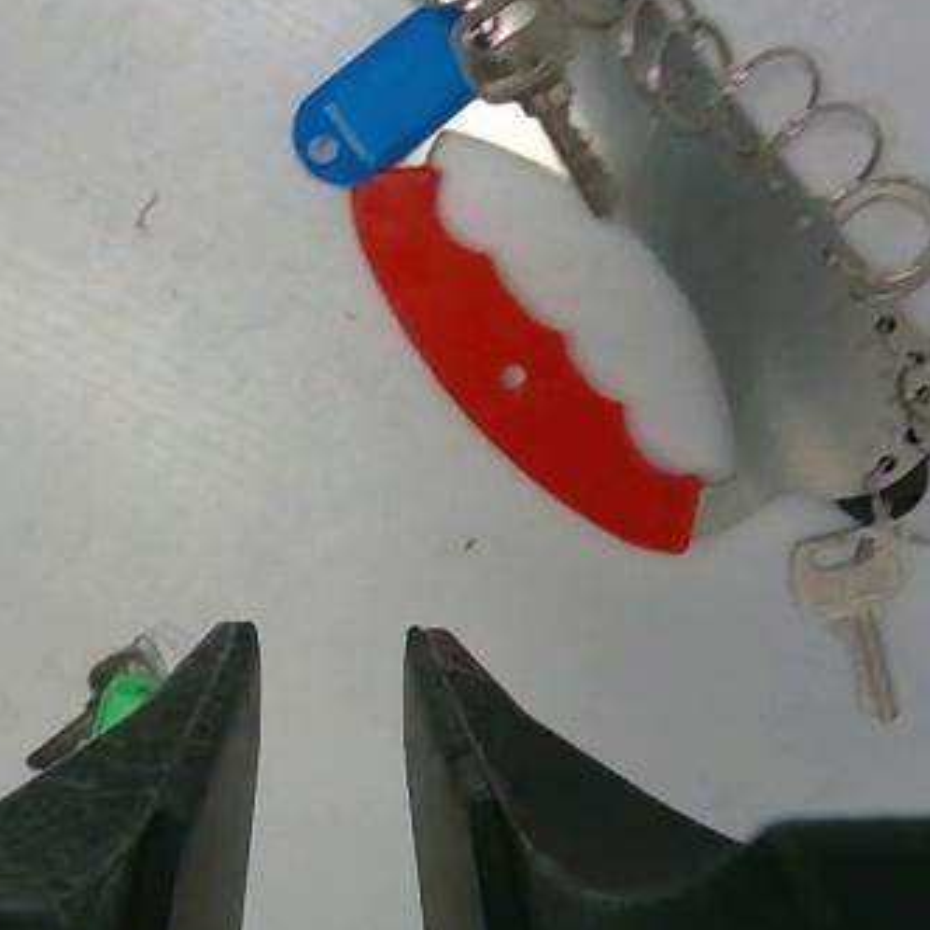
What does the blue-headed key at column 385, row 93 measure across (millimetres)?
23 millimetres

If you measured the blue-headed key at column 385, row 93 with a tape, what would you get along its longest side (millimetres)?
41 millimetres

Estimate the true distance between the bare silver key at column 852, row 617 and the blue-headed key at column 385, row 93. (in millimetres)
168 millimetres

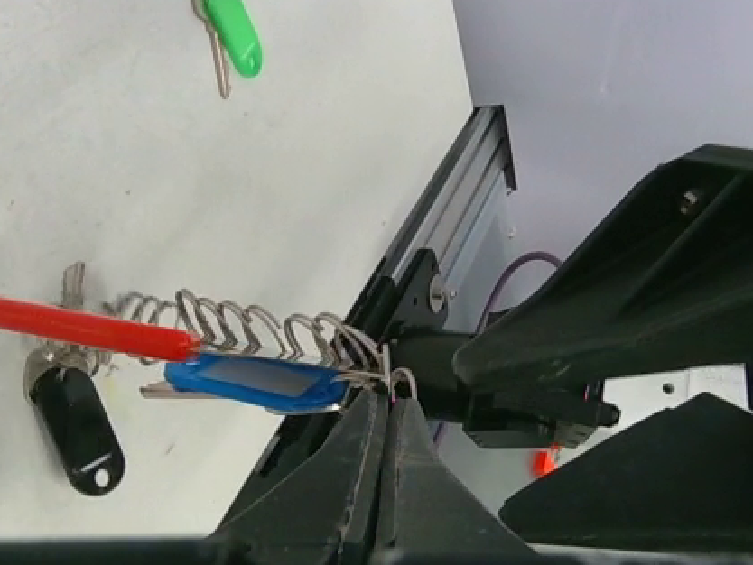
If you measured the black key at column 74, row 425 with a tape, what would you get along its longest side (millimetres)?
50 millimetres

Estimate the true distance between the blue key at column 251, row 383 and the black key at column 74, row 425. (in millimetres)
111 millimetres

